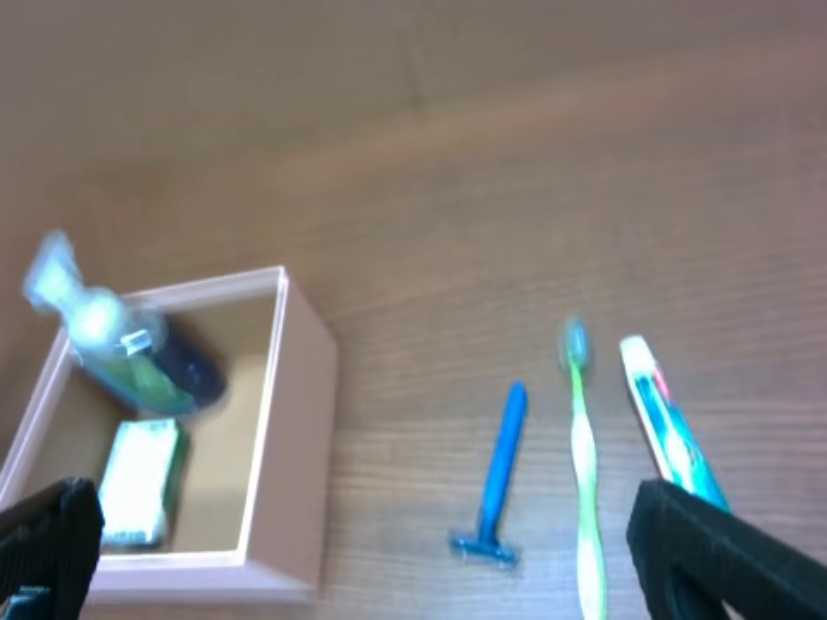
Suppose a light puff of air blows the bottle near x=133, y=353 slightly toward the camera's left. Do the bottle near x=133, y=353 and the blue handle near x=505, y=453 end up further apart or closer together?
Answer:
further apart
If the gripper swept sideways toward the blue handle, which of its sides, right or left, would the gripper reach last, as seen from the camera?
Answer:
right
With y pointing up, when moving the mouse from the blue handle to the bottle near x=133, y=353, is the vertical offset negative or positive?
Answer:
positive
